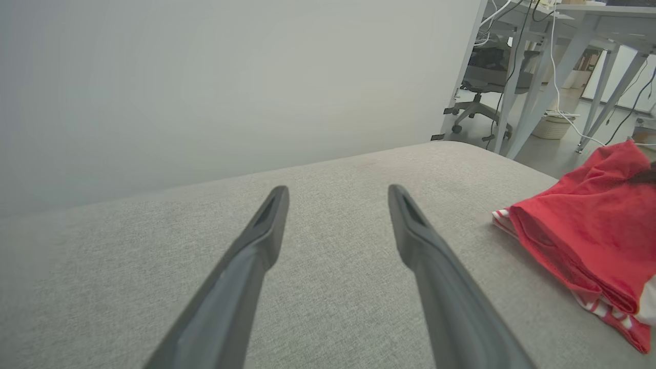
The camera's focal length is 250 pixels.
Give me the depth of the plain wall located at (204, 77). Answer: 42.9 cm.
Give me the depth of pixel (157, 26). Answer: 36.7 cm.
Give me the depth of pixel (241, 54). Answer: 43.9 cm.
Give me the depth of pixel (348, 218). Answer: 28.7 cm.
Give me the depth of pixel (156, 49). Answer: 37.9 cm.
